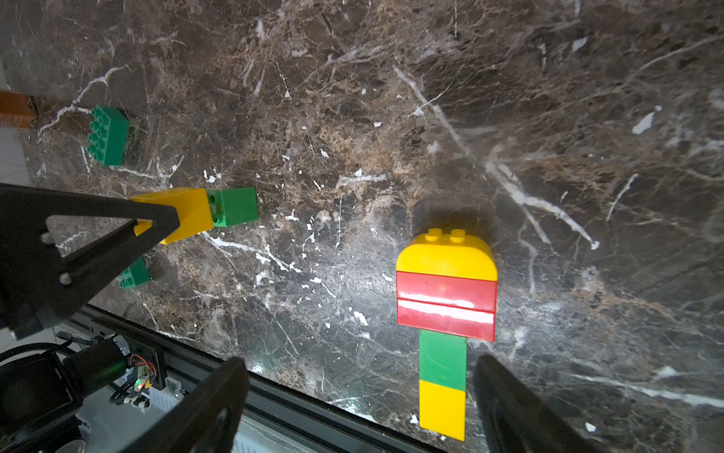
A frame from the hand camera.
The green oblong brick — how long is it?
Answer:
Measured end to end, the green oblong brick is approximately 7.1 centimeters.
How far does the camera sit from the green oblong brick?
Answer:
The camera's distance to the green oblong brick comes out to 31.7 centimeters.
